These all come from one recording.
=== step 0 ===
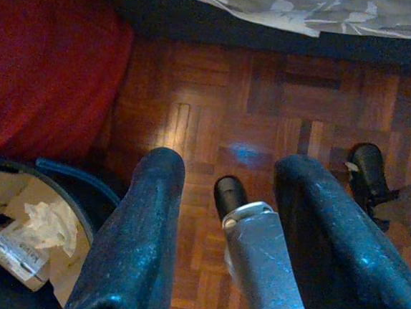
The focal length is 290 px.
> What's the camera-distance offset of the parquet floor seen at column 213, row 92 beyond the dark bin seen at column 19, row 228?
roughly 10.9 cm
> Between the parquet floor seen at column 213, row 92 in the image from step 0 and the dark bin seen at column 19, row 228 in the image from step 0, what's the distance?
roughly 46.9 cm
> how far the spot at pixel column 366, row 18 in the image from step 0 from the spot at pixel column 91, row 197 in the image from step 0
roughly 46.0 cm
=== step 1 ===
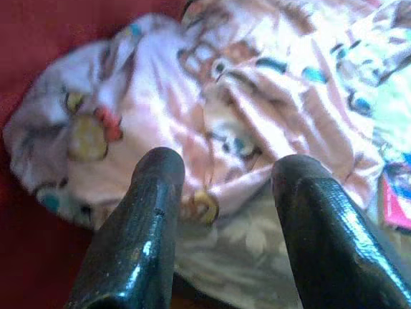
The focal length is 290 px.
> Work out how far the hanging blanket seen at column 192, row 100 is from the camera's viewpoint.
roughly 47.9 cm
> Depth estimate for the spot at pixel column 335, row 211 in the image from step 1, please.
roughly 6.2 cm
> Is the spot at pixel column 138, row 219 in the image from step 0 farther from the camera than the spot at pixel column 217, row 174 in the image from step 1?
no
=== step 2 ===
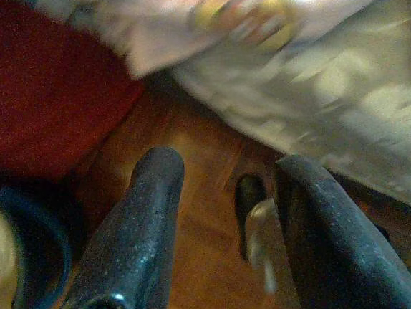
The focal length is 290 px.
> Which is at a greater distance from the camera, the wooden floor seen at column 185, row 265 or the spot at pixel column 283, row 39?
the wooden floor seen at column 185, row 265
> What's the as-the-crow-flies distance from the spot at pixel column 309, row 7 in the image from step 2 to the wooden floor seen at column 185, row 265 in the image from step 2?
roughly 60.3 cm
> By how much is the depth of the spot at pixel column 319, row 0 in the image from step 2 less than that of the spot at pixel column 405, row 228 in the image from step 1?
18.7 cm
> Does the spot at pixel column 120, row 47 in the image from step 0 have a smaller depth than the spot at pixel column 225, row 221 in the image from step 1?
no
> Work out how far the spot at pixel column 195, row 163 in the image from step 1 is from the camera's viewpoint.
roughly 39.7 cm
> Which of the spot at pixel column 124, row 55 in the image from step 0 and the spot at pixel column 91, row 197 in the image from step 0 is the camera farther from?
the spot at pixel column 124, row 55 in the image from step 0
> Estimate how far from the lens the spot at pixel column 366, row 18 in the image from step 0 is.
roughly 39.3 cm
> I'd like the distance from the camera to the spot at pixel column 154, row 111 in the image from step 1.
roughly 41.3 cm
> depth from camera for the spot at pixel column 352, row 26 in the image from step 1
roughly 64.2 cm
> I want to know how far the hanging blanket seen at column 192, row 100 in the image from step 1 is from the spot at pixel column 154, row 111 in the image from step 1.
roughly 8.7 cm
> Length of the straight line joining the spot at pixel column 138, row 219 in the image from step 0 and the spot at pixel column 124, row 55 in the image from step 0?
roughly 59.5 cm
